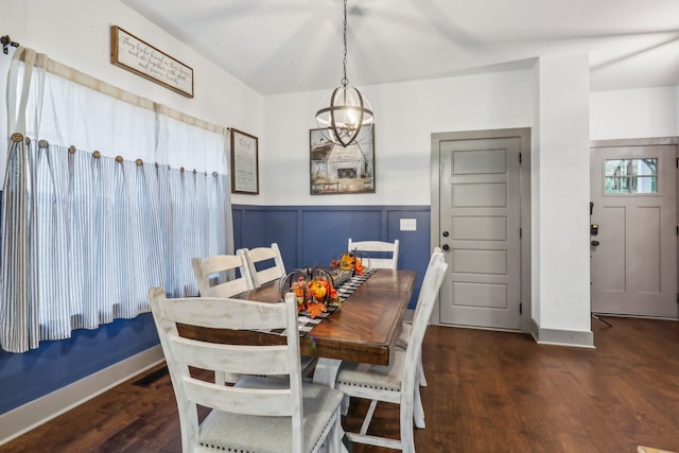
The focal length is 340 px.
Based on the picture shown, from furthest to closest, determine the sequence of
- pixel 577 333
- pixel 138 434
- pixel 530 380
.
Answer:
pixel 577 333 > pixel 530 380 > pixel 138 434

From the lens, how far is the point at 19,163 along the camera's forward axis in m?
1.80

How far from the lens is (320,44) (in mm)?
2914

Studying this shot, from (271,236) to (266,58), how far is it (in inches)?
77.5

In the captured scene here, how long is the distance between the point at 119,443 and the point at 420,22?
330 cm

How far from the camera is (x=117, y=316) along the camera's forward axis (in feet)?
7.70

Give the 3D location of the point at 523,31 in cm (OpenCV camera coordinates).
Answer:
(146, -155, 273)

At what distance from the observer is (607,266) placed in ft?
13.3

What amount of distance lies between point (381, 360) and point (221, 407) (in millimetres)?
538

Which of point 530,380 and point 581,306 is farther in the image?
point 581,306

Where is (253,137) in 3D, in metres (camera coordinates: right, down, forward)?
(-1.00, -1.03, 3.98)

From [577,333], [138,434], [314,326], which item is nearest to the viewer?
[314,326]

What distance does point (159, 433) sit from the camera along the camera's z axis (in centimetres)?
189

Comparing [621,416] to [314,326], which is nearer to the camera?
[314,326]

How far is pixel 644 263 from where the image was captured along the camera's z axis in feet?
13.0

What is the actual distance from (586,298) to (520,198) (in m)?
1.08

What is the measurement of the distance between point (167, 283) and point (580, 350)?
140 inches

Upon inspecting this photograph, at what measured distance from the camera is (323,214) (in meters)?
4.04

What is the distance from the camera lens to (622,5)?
7.77 feet

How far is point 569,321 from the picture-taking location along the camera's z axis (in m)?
3.15

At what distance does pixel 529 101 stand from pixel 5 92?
406 centimetres

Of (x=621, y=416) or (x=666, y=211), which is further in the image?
(x=666, y=211)

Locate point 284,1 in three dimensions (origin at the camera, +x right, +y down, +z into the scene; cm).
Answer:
(-37, -153, 234)
